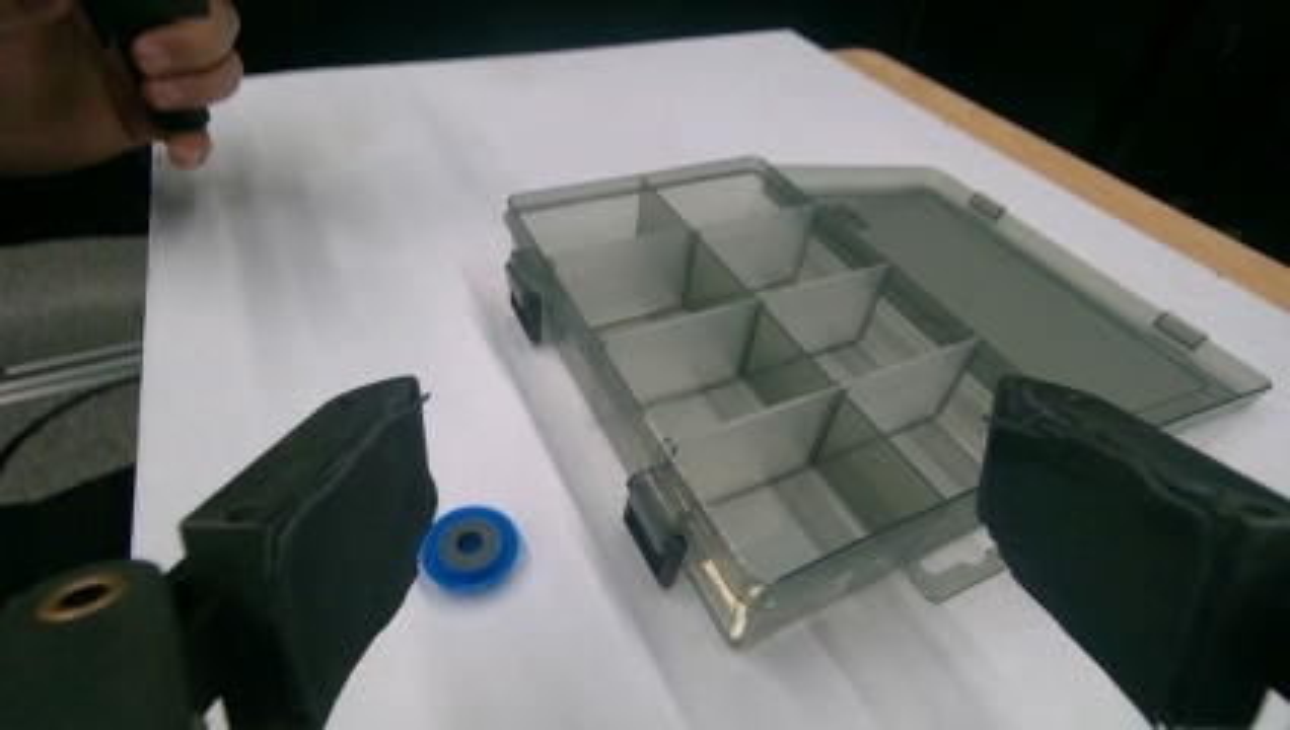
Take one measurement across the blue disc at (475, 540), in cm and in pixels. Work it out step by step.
Physical size ≈ 2.7 cm
Opposite edges: (447, 589), (494, 511)
Size in the image = √((494 − 447)² + (589 − 511)²) = 91 px
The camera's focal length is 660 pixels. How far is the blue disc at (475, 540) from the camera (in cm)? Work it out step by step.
Depth = focal length × physical size ÷ size in the image = 660 × 2.7 ÷ 91 = 19.6 cm
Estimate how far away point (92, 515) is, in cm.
31.8
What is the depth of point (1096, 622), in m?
0.073
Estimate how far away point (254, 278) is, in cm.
29.3
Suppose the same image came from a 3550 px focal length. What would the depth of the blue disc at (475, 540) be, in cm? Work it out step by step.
Depth = focal length × physical size ÷ size in the image = 3550 × 2.7 ÷ 91 = 105.3 cm
